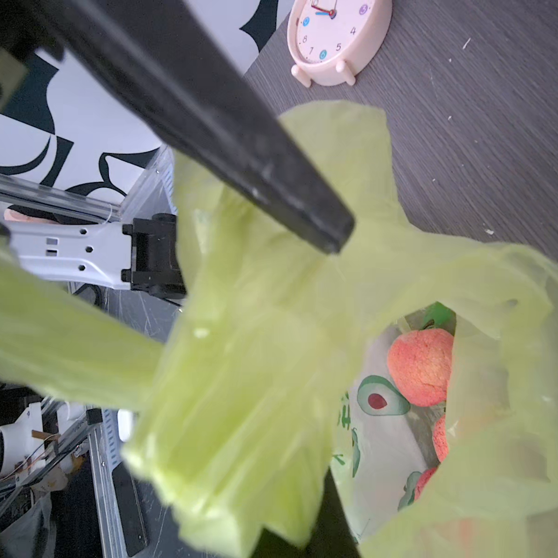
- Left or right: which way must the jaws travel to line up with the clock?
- right
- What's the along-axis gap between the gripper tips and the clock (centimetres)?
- 37.3 cm
